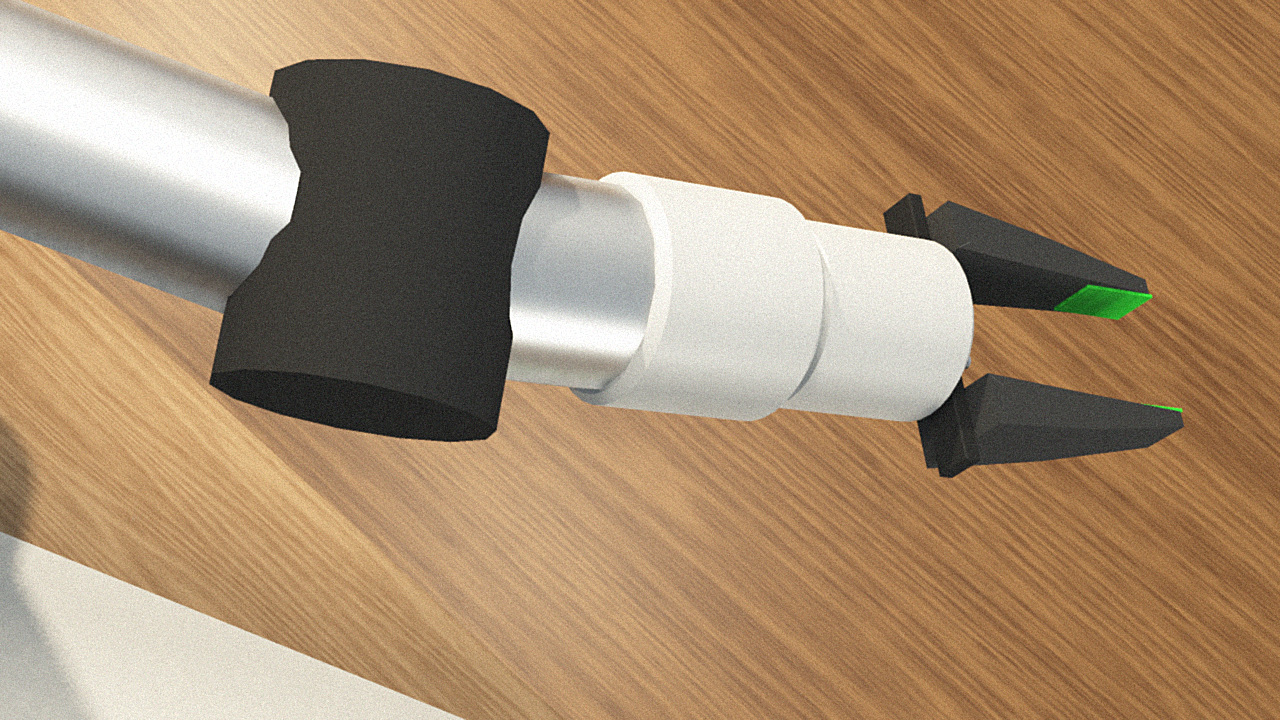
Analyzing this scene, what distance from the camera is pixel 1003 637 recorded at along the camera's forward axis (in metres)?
1.766

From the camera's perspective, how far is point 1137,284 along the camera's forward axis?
30.91 inches

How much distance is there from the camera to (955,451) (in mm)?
714

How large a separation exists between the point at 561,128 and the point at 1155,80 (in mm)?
481

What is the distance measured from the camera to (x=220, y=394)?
1797 mm

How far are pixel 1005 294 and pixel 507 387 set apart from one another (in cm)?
105.7

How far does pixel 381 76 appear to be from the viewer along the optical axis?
1.977 feet

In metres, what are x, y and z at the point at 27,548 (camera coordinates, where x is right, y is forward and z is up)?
(-0.270, 1.018, -0.083)

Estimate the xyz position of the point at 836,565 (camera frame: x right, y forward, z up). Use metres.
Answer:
(0.151, 1.776, -0.158)

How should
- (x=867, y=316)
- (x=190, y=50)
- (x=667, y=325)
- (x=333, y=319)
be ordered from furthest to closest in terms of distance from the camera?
1. (x=190, y=50)
2. (x=867, y=316)
3. (x=667, y=325)
4. (x=333, y=319)

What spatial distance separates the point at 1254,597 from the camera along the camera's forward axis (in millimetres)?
1776

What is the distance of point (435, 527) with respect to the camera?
5.831 feet

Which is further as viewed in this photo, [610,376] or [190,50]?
[190,50]

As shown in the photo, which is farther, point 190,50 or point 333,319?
point 190,50

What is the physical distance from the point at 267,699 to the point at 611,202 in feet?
1.428

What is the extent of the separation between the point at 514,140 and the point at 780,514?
1189 millimetres

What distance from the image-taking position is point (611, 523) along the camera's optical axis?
1.780 meters

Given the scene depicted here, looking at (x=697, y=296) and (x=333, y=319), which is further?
(x=697, y=296)

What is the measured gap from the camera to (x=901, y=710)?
175.3 centimetres

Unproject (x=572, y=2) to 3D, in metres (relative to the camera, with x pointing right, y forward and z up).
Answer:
(-0.055, 1.869, 0.289)

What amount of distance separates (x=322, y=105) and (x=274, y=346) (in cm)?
6.6

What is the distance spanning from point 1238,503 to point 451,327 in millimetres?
1304

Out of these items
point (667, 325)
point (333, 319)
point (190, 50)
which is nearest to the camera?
point (333, 319)
